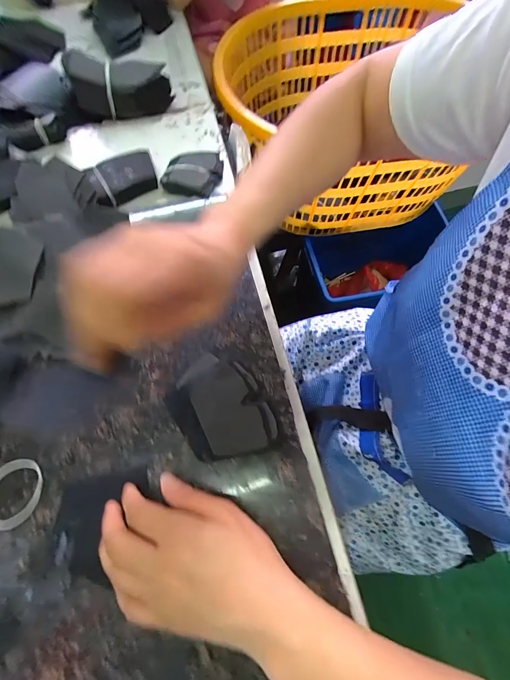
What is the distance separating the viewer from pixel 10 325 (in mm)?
333

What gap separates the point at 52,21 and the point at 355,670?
107.8cm

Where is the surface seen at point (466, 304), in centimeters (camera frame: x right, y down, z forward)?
(14.9, -2.4, 22.0)

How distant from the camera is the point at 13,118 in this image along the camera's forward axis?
0.476 meters

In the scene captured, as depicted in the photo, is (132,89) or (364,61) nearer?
(364,61)

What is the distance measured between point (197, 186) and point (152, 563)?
0.417 m

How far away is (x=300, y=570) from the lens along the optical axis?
265 millimetres

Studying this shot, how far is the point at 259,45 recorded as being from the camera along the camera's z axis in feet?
2.224

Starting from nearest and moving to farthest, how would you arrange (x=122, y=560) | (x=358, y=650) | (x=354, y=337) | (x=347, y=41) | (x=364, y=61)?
(x=358, y=650), (x=122, y=560), (x=364, y=61), (x=354, y=337), (x=347, y=41)

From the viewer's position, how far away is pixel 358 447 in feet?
1.104

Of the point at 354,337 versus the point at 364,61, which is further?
the point at 354,337

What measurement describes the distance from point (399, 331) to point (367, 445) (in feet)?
0.428

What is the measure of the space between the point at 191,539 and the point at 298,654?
0.090 meters

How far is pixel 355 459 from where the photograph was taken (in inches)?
13.50

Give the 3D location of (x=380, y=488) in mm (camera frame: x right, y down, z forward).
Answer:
(137, 162, 341)

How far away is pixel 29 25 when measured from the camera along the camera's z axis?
0.577m

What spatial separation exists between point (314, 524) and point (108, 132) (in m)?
0.613

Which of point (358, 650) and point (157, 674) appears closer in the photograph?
point (358, 650)

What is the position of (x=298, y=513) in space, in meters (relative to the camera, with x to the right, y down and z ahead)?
(0.039, 0.156, 0.281)

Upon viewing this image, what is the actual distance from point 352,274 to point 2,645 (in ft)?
3.687

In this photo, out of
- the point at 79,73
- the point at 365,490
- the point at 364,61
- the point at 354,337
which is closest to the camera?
the point at 364,61

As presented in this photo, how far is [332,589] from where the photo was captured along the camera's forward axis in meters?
0.260

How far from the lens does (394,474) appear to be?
338mm
